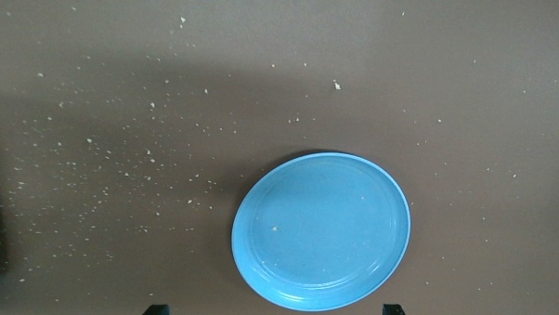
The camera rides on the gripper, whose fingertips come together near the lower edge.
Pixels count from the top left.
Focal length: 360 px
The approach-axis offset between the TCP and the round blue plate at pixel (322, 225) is 24.2 centimetres.
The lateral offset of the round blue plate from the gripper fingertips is 3.5 centimetres right.
